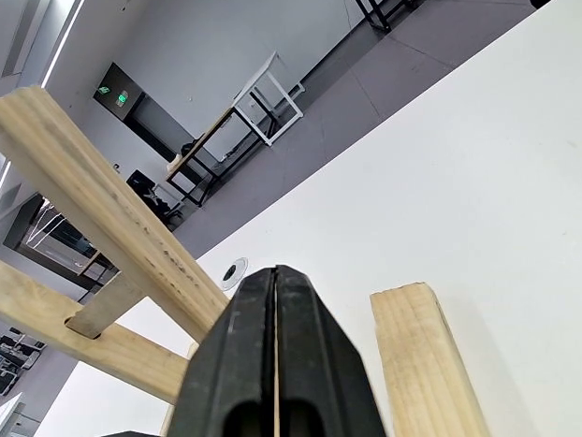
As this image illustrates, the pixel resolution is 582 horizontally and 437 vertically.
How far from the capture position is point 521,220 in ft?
0.64

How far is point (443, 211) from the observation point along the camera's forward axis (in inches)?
9.68

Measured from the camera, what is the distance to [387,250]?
0.26m

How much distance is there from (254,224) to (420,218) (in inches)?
12.35

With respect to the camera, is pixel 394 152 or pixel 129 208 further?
pixel 394 152

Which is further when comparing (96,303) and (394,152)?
(394,152)

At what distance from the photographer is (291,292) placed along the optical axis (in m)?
0.07

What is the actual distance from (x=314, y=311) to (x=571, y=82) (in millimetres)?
313

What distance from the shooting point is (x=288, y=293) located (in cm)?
7.4

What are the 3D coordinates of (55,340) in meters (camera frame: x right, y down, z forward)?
(-0.178, 0.092, 0.203)

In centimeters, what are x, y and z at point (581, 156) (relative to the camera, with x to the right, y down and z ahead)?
(19.3, -4.1, 19.5)

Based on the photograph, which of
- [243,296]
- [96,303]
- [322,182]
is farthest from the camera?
[322,182]

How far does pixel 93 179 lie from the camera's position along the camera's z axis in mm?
151

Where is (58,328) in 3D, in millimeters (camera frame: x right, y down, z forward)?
(-180, 85, 209)

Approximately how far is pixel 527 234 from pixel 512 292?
43mm

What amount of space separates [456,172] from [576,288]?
0.456ft

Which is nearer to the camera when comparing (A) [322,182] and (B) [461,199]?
(B) [461,199]

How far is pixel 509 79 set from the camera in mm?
295

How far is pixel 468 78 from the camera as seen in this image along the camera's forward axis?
0.34 meters

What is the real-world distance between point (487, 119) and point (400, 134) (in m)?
0.10

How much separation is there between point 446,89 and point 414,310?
30.5 cm

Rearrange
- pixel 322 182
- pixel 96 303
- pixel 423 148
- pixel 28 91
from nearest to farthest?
1. pixel 28 91
2. pixel 96 303
3. pixel 423 148
4. pixel 322 182

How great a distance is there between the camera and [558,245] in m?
0.17
